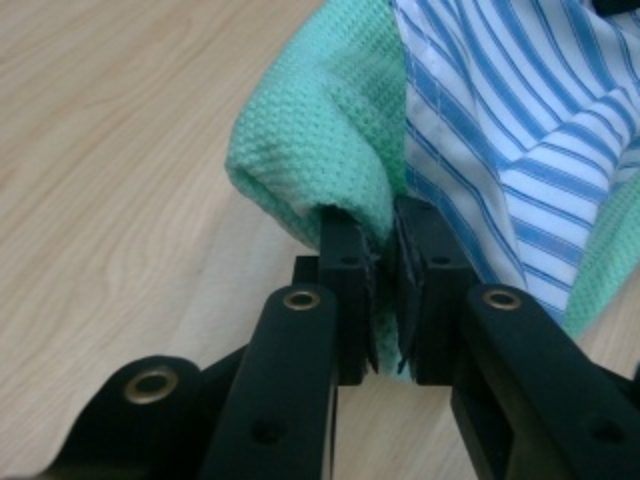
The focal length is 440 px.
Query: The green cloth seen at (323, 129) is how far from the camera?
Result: About 3.8 in.
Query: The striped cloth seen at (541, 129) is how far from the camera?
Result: About 4.9 in.
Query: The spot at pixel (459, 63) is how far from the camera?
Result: About 4.3 in.
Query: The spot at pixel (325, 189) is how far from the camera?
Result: About 3.7 in.
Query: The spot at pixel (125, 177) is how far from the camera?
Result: About 7.8 in.
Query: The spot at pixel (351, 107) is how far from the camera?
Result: About 4.0 in.
